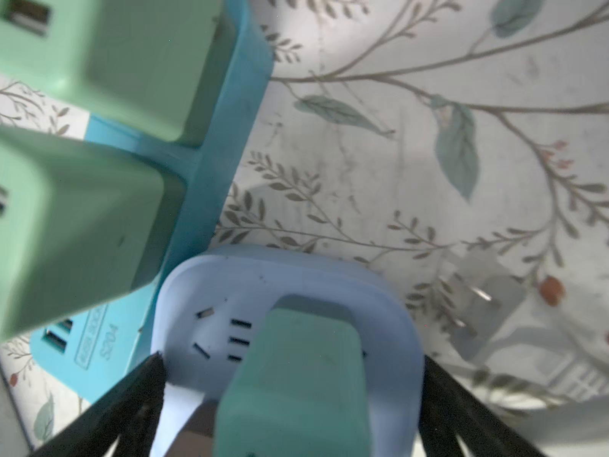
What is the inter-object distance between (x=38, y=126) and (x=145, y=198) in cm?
12.2

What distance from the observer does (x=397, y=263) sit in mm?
110

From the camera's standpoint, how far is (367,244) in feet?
0.365

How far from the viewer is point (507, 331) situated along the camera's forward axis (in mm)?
106

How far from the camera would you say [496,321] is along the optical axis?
0.350 feet

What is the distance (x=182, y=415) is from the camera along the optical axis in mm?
92

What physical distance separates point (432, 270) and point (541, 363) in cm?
5.0

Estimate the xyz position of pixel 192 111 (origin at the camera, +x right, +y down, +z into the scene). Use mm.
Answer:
(-35, -35, 77)

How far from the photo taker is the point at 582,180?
0.324 feet

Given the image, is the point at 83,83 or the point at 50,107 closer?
the point at 83,83

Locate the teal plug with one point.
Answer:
[305, 376]

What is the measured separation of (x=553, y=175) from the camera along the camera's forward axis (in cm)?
10.0

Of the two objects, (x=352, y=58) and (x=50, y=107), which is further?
(x=50, y=107)

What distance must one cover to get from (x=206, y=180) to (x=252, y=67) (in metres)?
0.044

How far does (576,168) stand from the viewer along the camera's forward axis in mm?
99

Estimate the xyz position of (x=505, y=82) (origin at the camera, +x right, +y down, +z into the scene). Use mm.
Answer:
(74, -51, 99)
